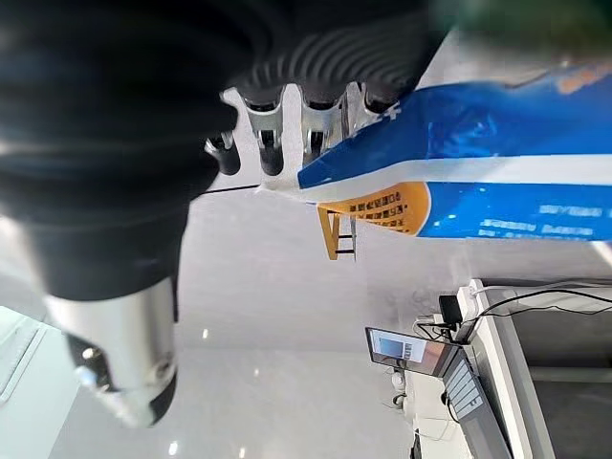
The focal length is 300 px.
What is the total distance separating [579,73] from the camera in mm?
84

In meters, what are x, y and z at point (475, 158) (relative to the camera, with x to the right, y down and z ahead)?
(0.078, -0.037, 0.128)

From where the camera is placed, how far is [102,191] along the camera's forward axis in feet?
0.220

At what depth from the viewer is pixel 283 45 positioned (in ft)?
0.210

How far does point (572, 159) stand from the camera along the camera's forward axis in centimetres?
11.4

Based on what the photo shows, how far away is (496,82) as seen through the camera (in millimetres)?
101

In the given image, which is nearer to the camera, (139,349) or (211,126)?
(211,126)

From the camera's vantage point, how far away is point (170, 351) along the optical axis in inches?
5.64

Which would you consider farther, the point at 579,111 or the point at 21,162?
the point at 579,111

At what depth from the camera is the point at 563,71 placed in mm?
86

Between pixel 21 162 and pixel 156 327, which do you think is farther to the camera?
pixel 156 327

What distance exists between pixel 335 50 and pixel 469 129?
0.088 m

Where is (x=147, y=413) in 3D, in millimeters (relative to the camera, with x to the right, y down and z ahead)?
(-75, 88, 159)

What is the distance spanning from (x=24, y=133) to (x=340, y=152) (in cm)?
11.8

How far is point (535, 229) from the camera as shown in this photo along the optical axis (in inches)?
5.46

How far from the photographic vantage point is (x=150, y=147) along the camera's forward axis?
0.218 ft

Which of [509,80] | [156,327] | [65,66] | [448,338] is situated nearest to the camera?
[65,66]

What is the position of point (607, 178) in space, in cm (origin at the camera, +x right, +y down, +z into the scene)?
(12.1, -2.6, 11.5)

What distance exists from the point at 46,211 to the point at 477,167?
0.153m

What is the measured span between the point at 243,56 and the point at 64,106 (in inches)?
1.46

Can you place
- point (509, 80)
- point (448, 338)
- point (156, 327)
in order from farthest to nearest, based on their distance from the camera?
point (448, 338) > point (156, 327) > point (509, 80)
